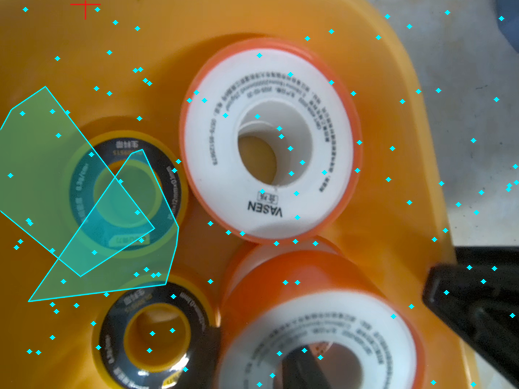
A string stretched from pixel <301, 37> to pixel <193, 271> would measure 4.4 in.
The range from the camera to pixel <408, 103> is 3.5 in.
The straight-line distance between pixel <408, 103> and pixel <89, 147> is 5.1 in.
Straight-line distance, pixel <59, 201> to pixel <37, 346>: 2.2 in.
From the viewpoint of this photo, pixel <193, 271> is 5.0 in away.
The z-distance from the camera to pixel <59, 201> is 4.0 in.
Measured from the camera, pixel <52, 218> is 4.3 in away.
